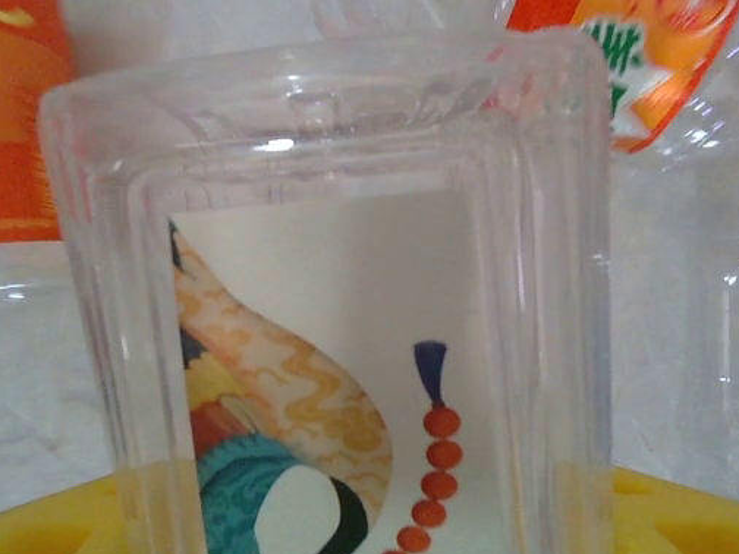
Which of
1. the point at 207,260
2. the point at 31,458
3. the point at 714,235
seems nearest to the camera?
the point at 207,260

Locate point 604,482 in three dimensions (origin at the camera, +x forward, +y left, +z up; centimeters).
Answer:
(7.8, -3.2, -2.8)

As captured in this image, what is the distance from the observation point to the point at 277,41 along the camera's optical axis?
0.567ft

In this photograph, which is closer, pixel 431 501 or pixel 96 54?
pixel 431 501

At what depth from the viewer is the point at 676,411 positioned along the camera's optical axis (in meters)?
0.17

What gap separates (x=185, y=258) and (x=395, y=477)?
0.04 meters

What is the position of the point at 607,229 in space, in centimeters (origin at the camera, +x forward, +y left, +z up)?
(16.5, -6.8, 1.4)

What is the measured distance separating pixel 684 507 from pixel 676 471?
11.6cm

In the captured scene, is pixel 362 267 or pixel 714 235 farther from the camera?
pixel 714 235

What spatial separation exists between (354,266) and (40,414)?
0.562 feet

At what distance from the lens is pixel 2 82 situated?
13.3cm

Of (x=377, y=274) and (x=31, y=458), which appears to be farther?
(x=31, y=458)

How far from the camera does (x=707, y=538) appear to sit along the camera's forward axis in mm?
71

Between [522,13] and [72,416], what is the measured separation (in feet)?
0.59

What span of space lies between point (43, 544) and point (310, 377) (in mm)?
40

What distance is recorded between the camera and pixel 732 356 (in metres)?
0.17

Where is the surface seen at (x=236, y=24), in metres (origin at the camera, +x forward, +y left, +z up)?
(0.174, 0.040, 0.077)

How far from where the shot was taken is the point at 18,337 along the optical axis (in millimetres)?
189

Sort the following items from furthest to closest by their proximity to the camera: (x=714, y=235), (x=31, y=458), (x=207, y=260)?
(x=31, y=458) → (x=714, y=235) → (x=207, y=260)

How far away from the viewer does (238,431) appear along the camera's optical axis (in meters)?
0.07

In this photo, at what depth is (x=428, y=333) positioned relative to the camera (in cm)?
6.7

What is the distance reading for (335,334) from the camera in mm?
66

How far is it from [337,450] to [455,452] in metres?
0.01
